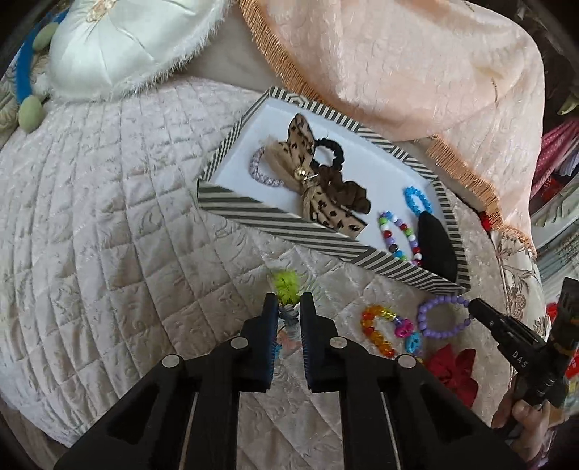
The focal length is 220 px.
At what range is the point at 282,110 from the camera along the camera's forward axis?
0.30 m

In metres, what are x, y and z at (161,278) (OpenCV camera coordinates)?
(-0.092, 0.026, 0.140)

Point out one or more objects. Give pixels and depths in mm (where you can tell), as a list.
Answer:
- red bow (452, 369): 160 mm
- striped tray (275, 219): 171 mm
- purple bead bracelet (440, 316)

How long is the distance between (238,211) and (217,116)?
179 millimetres

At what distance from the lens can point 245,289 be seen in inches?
6.32

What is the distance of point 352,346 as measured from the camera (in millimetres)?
73

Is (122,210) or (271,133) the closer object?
(122,210)

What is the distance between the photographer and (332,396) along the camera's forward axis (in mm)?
138

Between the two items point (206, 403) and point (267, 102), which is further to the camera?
point (267, 102)

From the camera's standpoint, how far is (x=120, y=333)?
0.355 ft

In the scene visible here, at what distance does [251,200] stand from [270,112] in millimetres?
207

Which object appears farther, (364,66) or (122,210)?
(364,66)

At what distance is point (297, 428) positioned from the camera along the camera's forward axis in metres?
0.12

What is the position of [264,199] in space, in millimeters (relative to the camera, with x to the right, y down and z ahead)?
(-24, -40, 203)

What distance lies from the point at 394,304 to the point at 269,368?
183 millimetres

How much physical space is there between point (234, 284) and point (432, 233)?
0.24 meters

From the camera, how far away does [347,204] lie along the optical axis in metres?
0.21

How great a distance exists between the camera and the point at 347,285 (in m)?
0.20
